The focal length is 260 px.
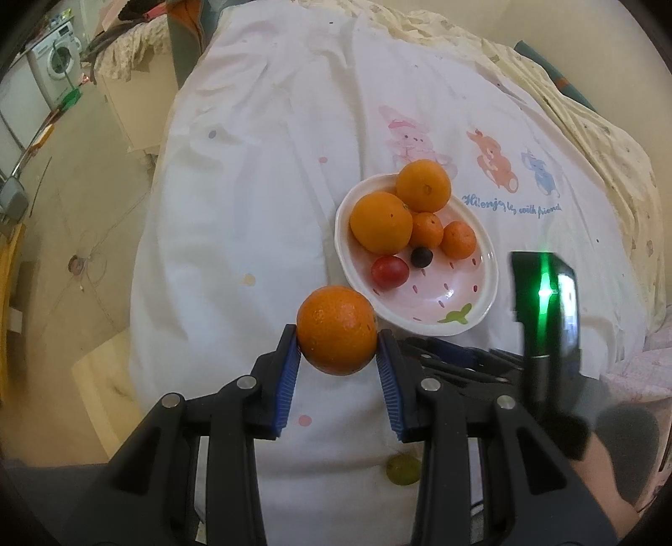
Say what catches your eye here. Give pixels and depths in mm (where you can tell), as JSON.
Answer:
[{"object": "floor", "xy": [76, 202]}, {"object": "white cartoon-print cloth", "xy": [273, 168], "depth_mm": 259}, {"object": "pink strawberry plate", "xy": [483, 294], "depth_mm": 258}]

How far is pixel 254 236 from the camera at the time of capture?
226 millimetres

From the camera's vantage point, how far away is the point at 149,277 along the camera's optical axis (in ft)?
0.692

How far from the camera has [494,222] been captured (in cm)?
31.8

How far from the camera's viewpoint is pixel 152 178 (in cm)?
76.2

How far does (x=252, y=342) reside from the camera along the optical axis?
19.7cm

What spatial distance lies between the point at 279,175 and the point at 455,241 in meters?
0.208

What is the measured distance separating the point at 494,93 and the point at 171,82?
0.916 metres

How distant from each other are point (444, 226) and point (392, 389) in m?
0.264

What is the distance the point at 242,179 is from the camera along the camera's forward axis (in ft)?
0.782

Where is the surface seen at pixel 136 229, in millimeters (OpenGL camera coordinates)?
(-699, 137, -692)

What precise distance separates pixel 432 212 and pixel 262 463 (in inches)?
11.77

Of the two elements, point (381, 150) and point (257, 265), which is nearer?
point (257, 265)

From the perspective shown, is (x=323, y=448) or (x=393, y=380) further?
(x=323, y=448)

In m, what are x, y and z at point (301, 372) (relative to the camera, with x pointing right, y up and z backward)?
(-0.030, -0.087, -0.204)

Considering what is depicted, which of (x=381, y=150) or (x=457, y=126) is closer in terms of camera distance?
(x=381, y=150)

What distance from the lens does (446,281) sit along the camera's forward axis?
0.917ft

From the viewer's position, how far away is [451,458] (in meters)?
0.046
